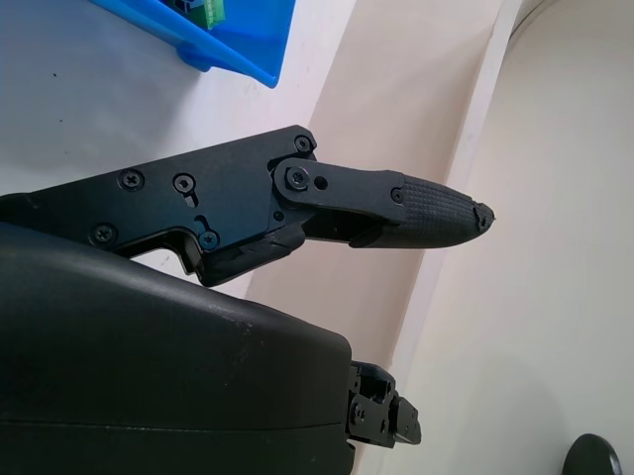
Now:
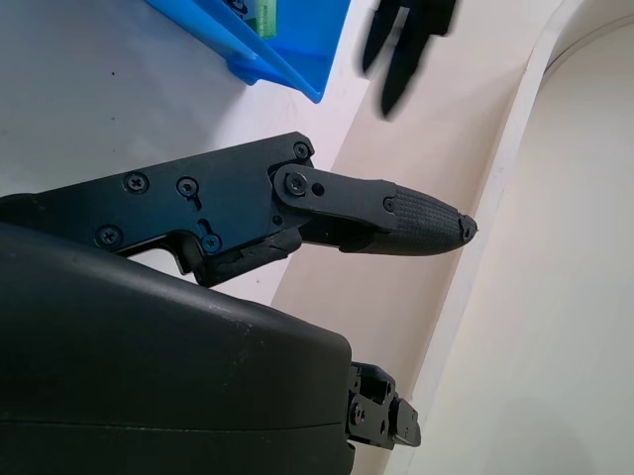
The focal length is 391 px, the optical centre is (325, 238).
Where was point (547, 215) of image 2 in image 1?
[518, 179]
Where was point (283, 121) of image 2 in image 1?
[245, 103]
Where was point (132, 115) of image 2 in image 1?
[80, 114]
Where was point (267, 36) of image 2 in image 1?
[217, 21]
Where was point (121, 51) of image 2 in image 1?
[59, 49]
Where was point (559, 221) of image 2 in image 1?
[530, 184]
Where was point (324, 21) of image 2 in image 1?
[275, 0]
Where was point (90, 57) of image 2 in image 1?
[25, 58]
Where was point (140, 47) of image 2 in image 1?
[79, 43]
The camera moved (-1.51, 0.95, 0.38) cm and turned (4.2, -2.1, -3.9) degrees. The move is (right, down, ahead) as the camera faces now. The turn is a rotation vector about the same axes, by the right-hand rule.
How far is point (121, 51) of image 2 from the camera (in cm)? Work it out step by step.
Match in image 1: (59, 49)
Lens distortion: small
With the camera's turn undone = (59, 49) rotated by (-4.2, 2.1, 3.9) degrees = (99, 71)
Shift in x = 99 - 121 = -22 px
Pixels from centre = 99 - 325 = -226 px
Depth = (focal length * move right - pixels from centre * move ahead) / shift = (391 * (-1.51) - (-226) * 0.38) / (-22) = (-590.41 - (-85.88)) / (-22) = -504.53 / (-22) = 22.9 cm
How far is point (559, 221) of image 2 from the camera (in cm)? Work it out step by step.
Match in image 1: (530, 184)
Lens distortion: small
With the camera's turn undone = (530, 184) rotated by (-4.2, 2.1, 3.9) degrees = (550, 227)
Shift in x = 550 - 559 = -9 px, too small to triangulate
Depth by eye ~ 64.9 cm
